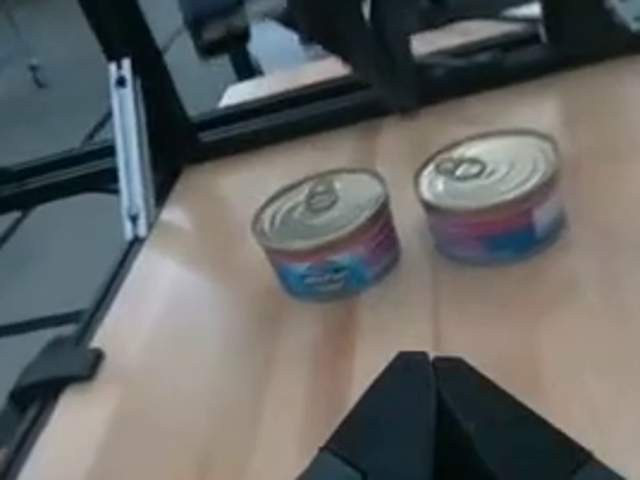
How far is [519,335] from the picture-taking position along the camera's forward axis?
0.381 m

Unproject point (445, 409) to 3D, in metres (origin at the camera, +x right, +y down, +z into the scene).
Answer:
(0.014, 0.019, 0.086)

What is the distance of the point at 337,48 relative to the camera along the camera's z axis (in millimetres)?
406

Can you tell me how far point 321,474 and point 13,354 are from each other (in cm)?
250.9

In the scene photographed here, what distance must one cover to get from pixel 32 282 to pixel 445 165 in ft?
8.571

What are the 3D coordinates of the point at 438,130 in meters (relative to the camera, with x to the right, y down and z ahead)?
(0.095, -0.087, 0.608)

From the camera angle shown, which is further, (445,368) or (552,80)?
(552,80)

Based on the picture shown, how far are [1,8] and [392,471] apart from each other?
18.886 ft

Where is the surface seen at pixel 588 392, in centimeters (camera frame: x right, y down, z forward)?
(12.0, 6.8, 33.5)

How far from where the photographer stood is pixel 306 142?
2.194ft

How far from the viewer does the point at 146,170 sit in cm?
64.7

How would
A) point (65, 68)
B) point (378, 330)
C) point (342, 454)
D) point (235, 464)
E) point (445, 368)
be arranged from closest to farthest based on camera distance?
point (342, 454) < point (445, 368) < point (235, 464) < point (378, 330) < point (65, 68)

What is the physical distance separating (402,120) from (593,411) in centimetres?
36.5

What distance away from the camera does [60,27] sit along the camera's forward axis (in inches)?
212.12

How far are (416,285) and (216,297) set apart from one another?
5.46 inches

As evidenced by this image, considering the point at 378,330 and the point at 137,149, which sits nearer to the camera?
the point at 378,330

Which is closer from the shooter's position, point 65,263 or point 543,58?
point 543,58

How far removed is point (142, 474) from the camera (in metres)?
0.388

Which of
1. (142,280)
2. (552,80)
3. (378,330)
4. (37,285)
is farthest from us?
(37,285)

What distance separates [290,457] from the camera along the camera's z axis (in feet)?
1.190

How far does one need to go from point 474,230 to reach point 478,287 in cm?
3.2

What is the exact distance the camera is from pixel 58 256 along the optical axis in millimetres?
2952

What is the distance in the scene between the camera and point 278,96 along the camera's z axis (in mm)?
721
